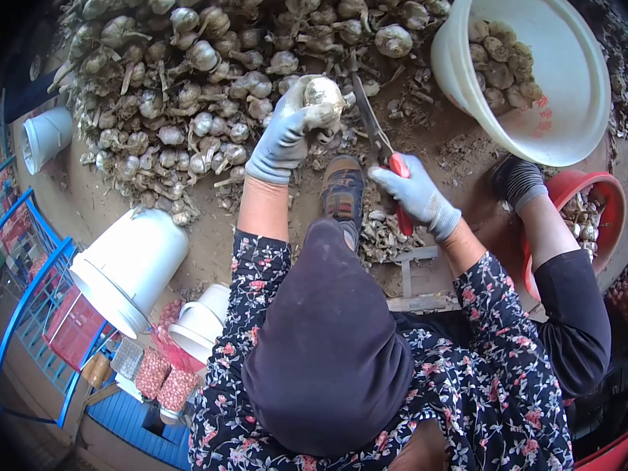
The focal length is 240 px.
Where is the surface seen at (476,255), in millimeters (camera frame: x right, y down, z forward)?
(203, 23, 252)

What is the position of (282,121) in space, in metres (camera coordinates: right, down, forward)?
(-0.037, -0.126, 0.246)

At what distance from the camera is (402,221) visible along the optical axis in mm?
315

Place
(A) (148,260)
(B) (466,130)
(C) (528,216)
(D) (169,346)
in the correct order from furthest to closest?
(D) (169,346) → (A) (148,260) → (B) (466,130) → (C) (528,216)

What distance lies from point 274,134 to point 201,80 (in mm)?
282

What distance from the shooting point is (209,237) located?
0.728 meters

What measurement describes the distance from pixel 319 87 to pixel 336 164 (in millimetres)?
253

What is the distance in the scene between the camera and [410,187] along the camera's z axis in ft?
0.856

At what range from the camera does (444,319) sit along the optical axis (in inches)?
15.14

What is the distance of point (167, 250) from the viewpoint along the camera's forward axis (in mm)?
658

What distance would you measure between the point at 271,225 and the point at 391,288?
50.9 cm

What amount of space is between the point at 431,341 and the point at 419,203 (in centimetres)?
21.4

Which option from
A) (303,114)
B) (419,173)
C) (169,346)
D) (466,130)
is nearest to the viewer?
(303,114)

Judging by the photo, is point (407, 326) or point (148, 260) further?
point (148, 260)

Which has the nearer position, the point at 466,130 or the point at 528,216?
the point at 528,216

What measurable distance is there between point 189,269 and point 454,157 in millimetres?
971

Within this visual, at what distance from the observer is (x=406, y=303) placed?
451 millimetres

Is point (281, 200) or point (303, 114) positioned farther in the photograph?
point (281, 200)

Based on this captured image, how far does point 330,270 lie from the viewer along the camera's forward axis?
0.247m

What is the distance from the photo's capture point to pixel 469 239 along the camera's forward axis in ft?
0.848

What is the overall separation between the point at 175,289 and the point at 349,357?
1.126m

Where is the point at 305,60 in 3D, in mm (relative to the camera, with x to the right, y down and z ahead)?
(-22, -336, 375)

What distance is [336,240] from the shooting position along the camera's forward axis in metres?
0.307
